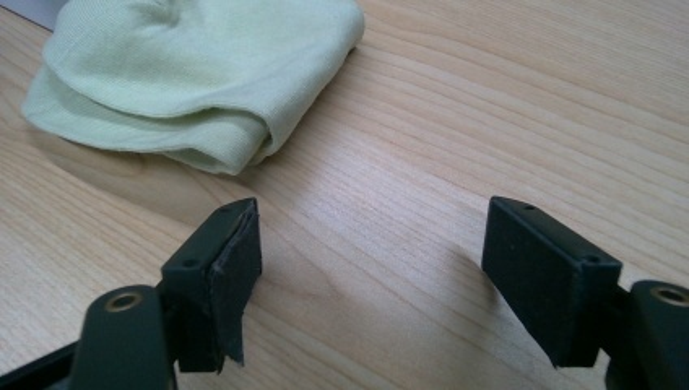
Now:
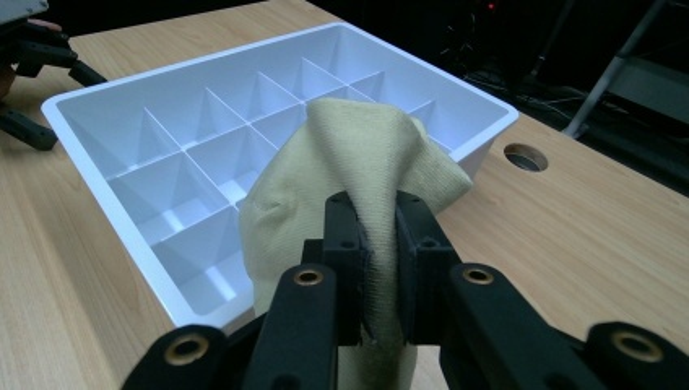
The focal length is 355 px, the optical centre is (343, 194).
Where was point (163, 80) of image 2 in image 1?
out of view
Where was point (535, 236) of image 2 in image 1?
out of view
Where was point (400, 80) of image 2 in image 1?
out of view
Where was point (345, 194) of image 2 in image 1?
moved
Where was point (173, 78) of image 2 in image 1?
out of view
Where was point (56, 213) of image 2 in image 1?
out of view
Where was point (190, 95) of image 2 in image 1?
out of view
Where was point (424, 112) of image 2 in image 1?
out of view
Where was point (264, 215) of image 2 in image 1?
moved
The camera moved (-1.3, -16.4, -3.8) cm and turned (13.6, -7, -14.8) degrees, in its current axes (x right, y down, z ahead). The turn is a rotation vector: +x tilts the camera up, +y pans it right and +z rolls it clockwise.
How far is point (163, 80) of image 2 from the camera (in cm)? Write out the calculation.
Same point in image 1: out of view, so can't triangulate
Depth by eye ~ 30.8 cm
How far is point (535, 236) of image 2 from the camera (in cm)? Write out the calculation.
Same point in image 1: out of view, so can't triangulate
Depth by eye ~ 31.9 cm
